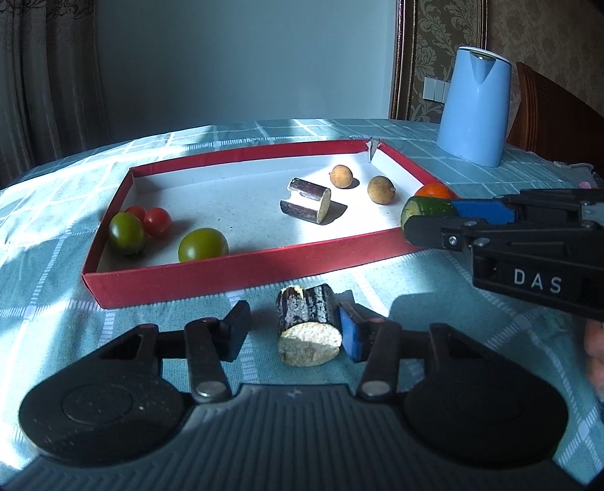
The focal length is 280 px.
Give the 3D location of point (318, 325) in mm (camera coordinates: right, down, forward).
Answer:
(11, 38, 119)

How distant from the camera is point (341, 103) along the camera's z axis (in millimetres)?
1048

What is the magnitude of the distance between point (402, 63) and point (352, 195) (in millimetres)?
918

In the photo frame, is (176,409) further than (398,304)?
No

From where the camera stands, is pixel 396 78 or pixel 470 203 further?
pixel 396 78

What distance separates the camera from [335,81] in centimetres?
100.3

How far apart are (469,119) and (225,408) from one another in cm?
57.7

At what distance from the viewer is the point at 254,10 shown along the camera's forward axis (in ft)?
2.776

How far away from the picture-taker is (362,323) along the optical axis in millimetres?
97

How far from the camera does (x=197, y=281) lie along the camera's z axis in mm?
169

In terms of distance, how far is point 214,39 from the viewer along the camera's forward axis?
892 mm

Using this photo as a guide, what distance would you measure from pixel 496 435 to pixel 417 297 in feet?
0.480

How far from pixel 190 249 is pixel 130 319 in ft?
0.211

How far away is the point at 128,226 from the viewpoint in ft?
0.636

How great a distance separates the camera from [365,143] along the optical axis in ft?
1.196

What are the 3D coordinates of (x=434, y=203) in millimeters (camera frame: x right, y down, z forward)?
(86, -21, 156)

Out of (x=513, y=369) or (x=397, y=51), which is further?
(x=397, y=51)

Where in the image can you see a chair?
[547,110]
